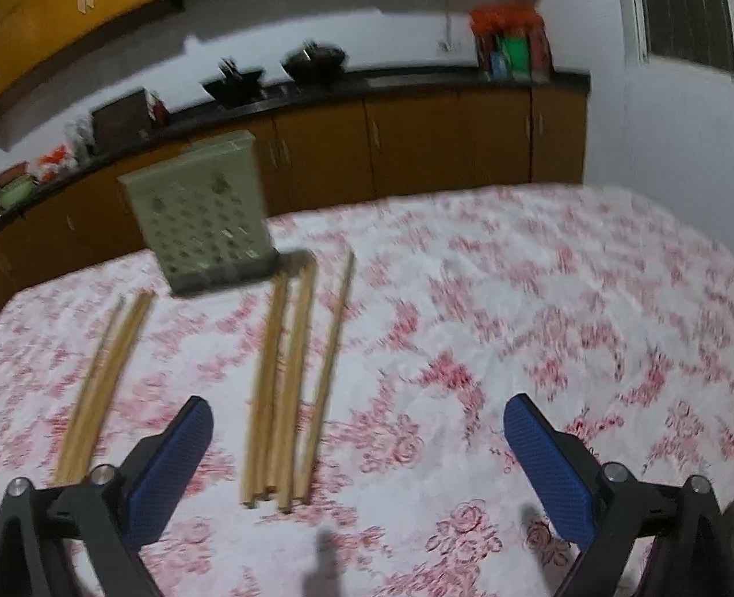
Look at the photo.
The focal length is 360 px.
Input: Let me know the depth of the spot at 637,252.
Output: 330 millimetres
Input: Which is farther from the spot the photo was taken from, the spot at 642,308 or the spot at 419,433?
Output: the spot at 642,308
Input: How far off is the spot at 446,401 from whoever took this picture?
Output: 211 millimetres
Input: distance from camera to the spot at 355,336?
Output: 271 millimetres
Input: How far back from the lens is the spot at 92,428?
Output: 204 millimetres
